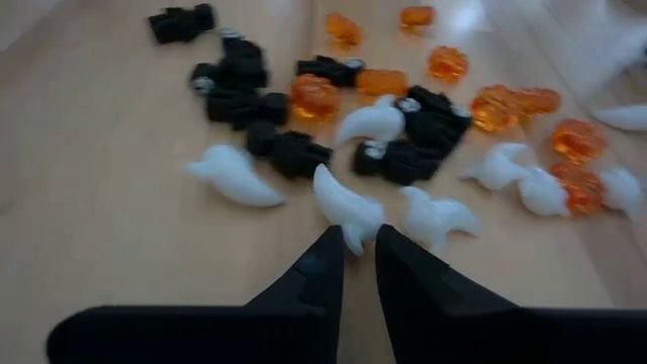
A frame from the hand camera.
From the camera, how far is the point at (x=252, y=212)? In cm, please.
11 cm.
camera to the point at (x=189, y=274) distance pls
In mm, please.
94 mm.
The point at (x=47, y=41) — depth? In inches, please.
6 in.
